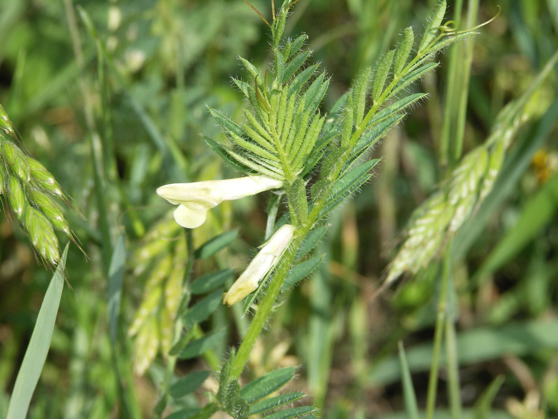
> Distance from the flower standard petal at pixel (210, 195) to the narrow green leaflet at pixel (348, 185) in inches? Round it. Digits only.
1
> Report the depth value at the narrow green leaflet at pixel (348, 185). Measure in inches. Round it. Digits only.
6
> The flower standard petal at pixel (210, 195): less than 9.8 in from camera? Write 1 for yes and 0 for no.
1
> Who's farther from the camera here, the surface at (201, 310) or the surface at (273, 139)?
surface at (201, 310)
